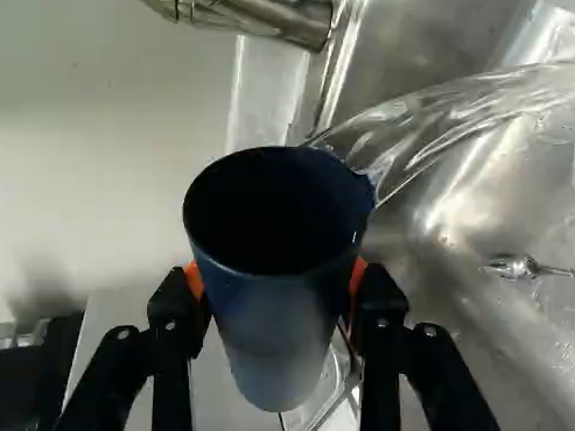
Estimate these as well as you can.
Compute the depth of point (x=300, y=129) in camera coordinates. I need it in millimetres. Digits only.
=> 399
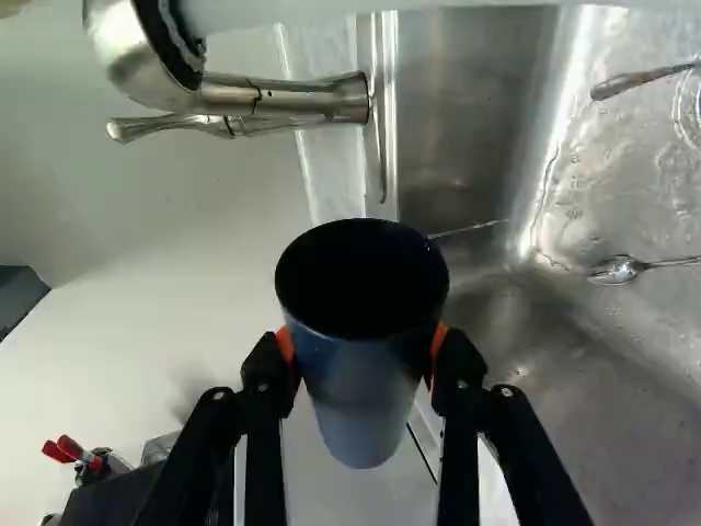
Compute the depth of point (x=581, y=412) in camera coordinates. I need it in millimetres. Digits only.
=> 240
